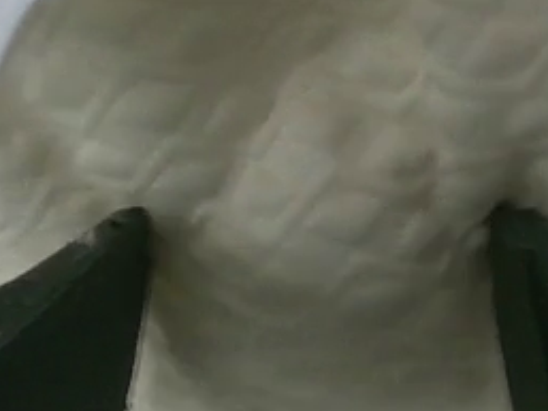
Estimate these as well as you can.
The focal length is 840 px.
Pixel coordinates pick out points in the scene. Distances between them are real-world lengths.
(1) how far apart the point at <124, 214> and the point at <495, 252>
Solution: Approx. 6.1 centimeters
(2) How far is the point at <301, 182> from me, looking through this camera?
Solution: Approx. 13.2 centimeters
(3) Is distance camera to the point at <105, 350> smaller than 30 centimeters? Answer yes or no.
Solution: Yes
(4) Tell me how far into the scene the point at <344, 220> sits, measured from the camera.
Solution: Approx. 13.0 centimeters
